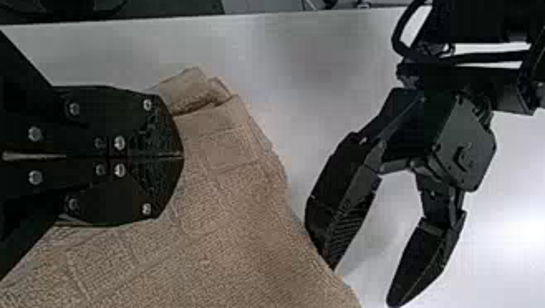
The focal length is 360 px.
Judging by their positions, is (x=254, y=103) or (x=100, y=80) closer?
(x=100, y=80)

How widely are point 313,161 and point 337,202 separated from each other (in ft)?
0.33

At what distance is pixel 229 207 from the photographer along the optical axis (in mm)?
229

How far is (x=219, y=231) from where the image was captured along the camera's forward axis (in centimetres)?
22.7

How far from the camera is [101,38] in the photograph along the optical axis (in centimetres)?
23.6

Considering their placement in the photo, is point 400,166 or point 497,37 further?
point 497,37

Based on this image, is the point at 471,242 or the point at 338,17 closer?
the point at 338,17

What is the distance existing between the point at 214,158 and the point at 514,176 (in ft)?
1.37

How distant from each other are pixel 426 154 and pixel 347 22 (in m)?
0.18

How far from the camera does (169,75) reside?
0.25m

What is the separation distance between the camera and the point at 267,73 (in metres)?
0.29

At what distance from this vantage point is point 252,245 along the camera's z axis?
9.06 inches

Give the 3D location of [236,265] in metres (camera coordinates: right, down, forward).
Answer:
(-0.022, 0.070, 0.227)

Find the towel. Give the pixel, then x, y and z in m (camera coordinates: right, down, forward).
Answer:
[221, 262], at (-0.031, 0.067, 0.225)

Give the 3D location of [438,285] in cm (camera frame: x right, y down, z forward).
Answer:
(16.9, 13.4, 35.2)

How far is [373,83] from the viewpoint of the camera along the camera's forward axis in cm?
34.6

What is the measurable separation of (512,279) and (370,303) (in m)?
0.24

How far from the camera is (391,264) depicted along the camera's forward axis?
0.33 m
